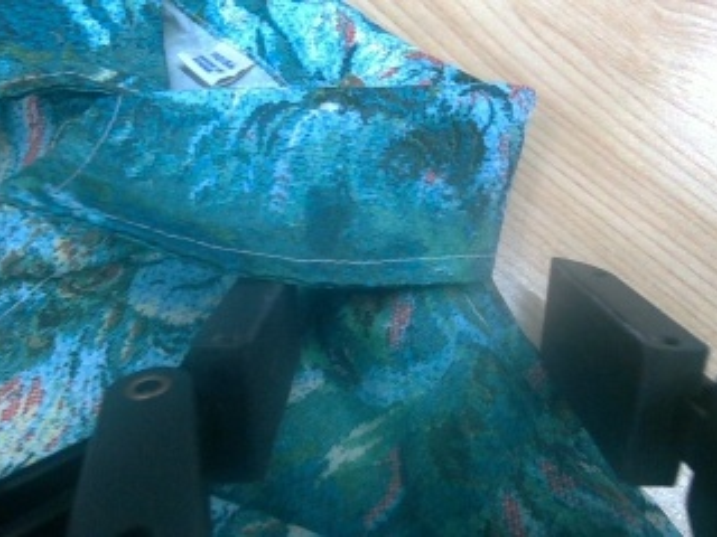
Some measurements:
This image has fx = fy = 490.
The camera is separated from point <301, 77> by 12.9 centimetres.
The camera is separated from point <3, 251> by 11.3 centimetres.
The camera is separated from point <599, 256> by 11.4 centimetres.
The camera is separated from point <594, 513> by 8.3 centimetres.
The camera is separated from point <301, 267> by 9.8 centimetres.
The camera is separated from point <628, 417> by 6.7 centimetres.
